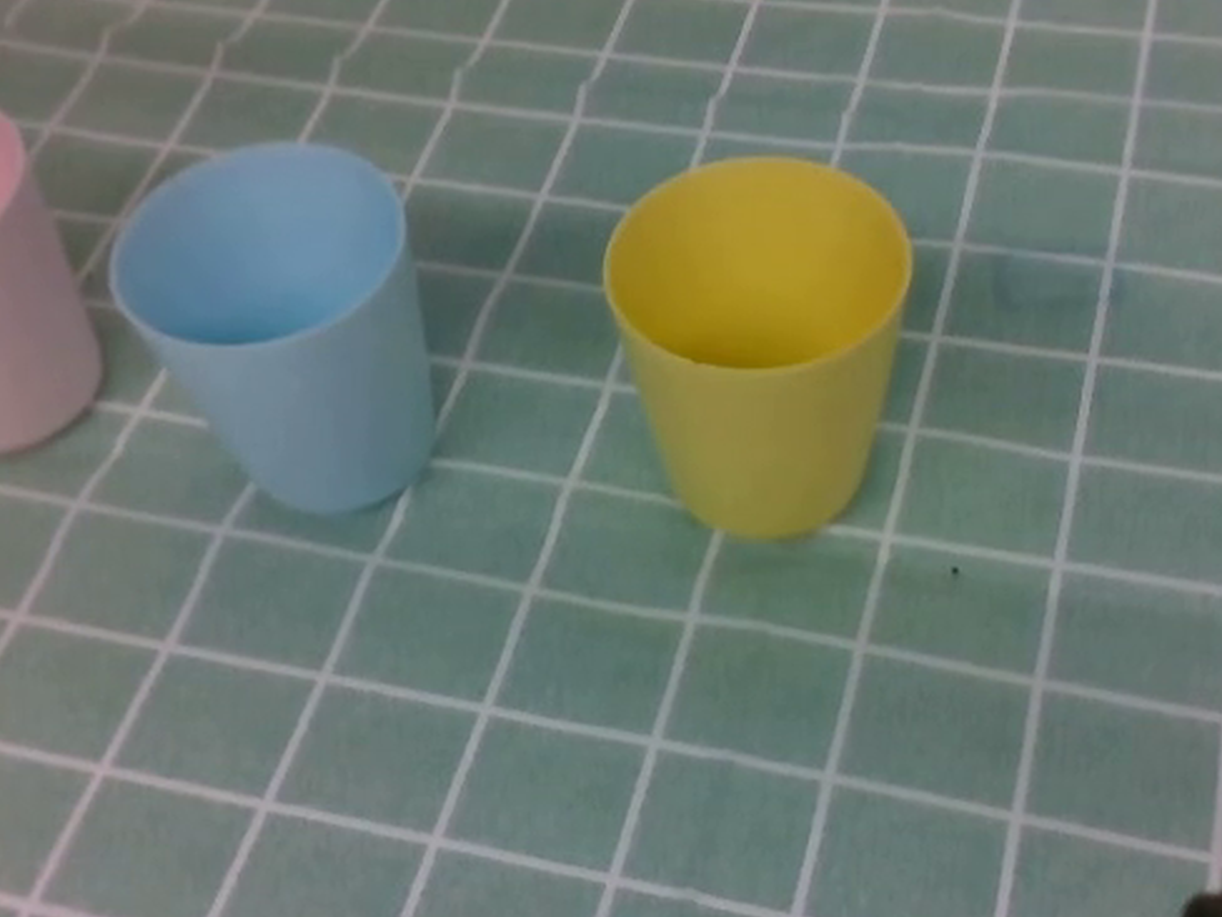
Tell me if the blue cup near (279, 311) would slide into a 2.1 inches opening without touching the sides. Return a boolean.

False

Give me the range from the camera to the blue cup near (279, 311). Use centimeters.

Its depth is about 45.1 centimeters.

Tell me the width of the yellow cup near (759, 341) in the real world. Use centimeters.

Looks like 6.8 centimeters.

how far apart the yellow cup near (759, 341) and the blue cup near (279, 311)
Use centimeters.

They're about 14.3 centimeters apart.

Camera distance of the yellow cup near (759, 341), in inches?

About 17.7 inches from the camera.

